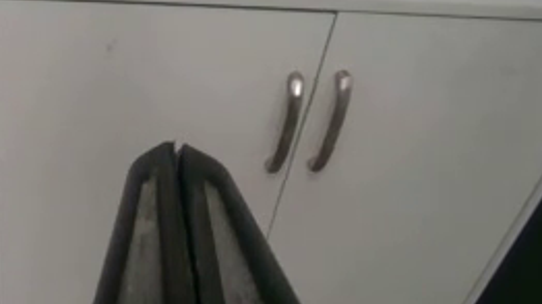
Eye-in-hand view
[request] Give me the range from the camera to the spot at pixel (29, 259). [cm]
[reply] 40.9 centimetres
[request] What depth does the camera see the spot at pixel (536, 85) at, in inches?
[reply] 18.1 inches
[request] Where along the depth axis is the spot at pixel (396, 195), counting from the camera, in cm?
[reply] 48.0 centimetres
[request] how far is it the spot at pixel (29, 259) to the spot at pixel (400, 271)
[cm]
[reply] 27.6 centimetres
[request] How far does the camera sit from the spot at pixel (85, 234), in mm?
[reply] 414 millimetres
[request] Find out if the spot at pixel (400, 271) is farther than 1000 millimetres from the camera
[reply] no
